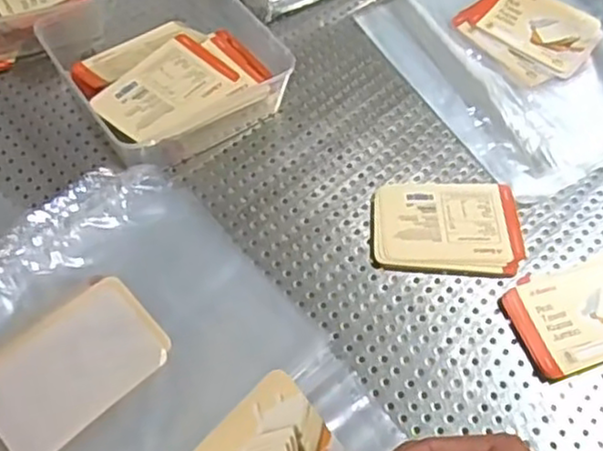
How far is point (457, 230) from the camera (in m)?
0.661
